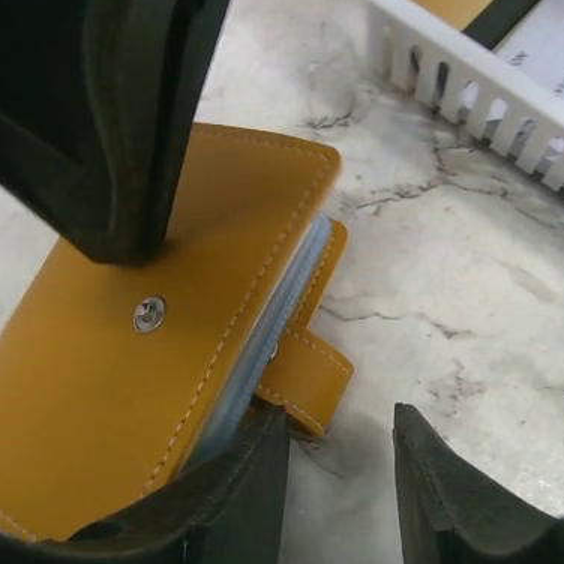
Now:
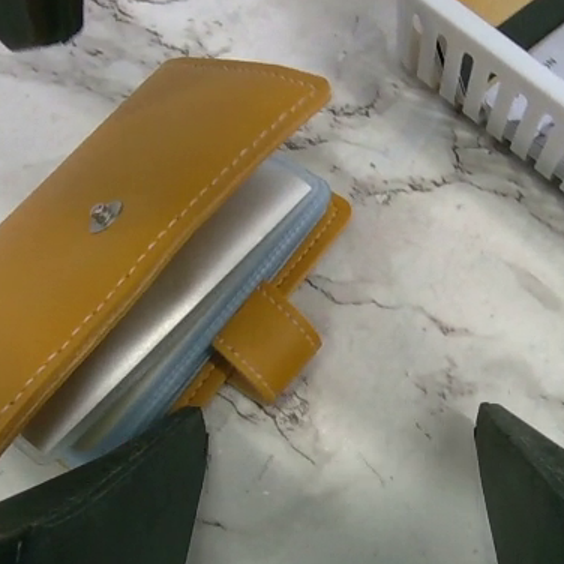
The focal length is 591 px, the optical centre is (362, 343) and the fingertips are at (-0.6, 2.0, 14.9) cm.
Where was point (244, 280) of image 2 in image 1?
[270, 329]
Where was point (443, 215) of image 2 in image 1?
[433, 220]
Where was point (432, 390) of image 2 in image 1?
[444, 394]
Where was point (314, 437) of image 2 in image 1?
[338, 453]
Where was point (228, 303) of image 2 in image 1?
[261, 354]
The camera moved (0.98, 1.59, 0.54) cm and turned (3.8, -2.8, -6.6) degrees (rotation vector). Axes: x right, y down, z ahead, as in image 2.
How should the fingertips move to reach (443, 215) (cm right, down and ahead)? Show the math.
Match in image 1: (433, 220)
Lens distortion: small
Corrected for the turn = (433, 220) rotated by (-3.8, 2.8, 6.6) degrees = (473, 270)
Shift in y = 270 - 215 = 55 px
Pixels from centre = 270 - 343 = -73 px
Depth = (focal length · move down - pixels from centre · move ahead) / shift = (591 · 1.59 - (-73) · 0.54) / 55 = (939.69 - (-39.42)) / 55 = 979.11 / 55 = 17.8 cm
Right of the camera = (x - centre x) · depth / focal length = (443 - 362) · 17.8 / 591 = 2.4 cm
Down from the camera = (y - centre y) · depth / focal length = (215 - 343) · 17.8 / 591 = -3.9 cm
From the fingertips = (right, down, depth) - fingertips = (2.4, -3.9, 17.8) - (-0.6, 2.0, 14.9) = (3.0, -5.9, 2.9) cm
Between the fingers? no
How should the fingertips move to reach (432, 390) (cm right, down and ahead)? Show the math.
Match in image 1: (444, 394)
Lens distortion: small
Corrected for the turn = (444, 394) rotated by (-3.8, 2.8, 6.6) degrees = (466, 445)
Shift in y = 445 - 390 = 55 px
Pixels from centre = 445 - 343 = 102 px
Depth = (focal length · move down - pixels from centre · move ahead) / shift = (591 · 1.59 - 102 · 0.54) / 55 = (939.69 - 55.08) / 55 = 884.61 / 55 = 16.1 cm
Right of the camera = (x - centre x) · depth / focal length = (432 - 362) · 16.1 / 591 = 1.9 cm
Down from the camera = (y - centre y) · depth / focal length = (390 - 343) · 16.1 / 591 = 1.3 cm
From the fingertips = (right, down, depth) - fingertips = (1.9, 1.3, 16.1) - (-0.6, 2.0, 14.9) = (2.5, -0.7, 1.2) cm
Between the fingers? maybe
